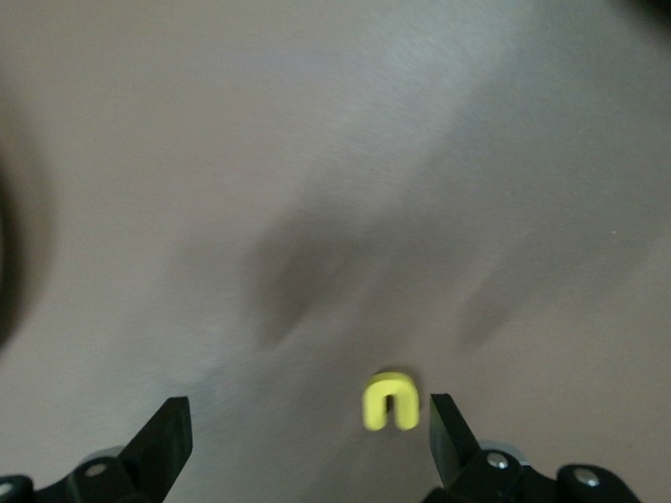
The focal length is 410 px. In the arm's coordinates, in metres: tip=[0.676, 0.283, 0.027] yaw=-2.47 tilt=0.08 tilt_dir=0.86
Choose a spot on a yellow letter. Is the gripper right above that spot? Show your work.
Yellow letter: at (396, 385)
Going straight down, the gripper lands at: (319, 371)
Offset right in the image ≈ 0.036 m
Offset up in the image ≈ -0.003 m
Image right, in the arm's axes = (cos(yaw), sin(yaw)) = (cos(-2.47), sin(-2.47)) = (-0.783, -0.622)
Image up, in the arm's axes = (-sin(yaw), cos(yaw)) = (0.622, -0.783)
Move = offset right × image right + offset up × image up = 0.036 × (-0.783, -0.622) + (-0.003) × (0.622, -0.783) = (-0.030, -0.020) m
New position = tip + move = (0.676, 0.283) + (-0.030, -0.020) = (0.646, 0.263) m
Length of the move = √((-0.030)² + (-0.020)²) = 0.036 m
Lined up (within 0.02 m)? 0.036 ≥ 0.02, so no
